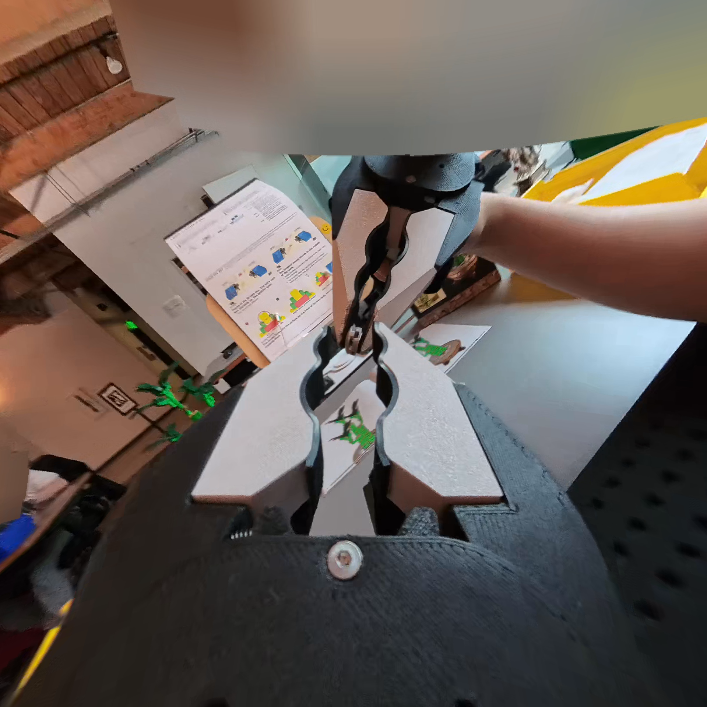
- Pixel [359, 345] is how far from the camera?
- 164 mm.
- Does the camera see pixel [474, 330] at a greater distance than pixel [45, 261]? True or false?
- False.
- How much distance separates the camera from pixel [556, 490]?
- 64 mm.
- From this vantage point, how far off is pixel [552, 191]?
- 631 mm.
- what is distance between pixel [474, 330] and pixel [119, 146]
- 5158 mm.
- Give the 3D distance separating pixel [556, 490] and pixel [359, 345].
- 113 mm.
